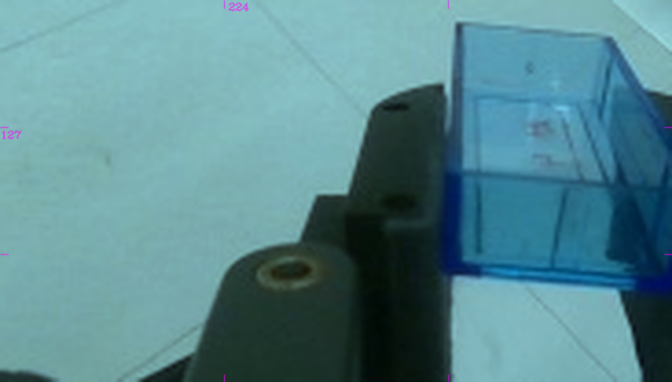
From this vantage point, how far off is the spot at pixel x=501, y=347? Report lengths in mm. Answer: 190 mm
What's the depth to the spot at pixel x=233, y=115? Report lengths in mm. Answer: 219 mm
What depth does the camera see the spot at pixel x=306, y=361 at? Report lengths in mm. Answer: 68 mm
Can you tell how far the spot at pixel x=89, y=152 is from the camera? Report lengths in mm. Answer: 209 mm
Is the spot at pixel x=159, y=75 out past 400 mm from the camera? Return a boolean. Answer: false
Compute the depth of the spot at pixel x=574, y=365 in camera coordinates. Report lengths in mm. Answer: 189 mm
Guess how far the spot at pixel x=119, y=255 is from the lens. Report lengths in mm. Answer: 196 mm
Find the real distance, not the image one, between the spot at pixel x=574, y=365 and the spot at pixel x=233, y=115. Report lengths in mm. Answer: 110 mm
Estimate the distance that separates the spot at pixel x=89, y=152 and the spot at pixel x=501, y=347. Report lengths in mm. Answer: 112 mm
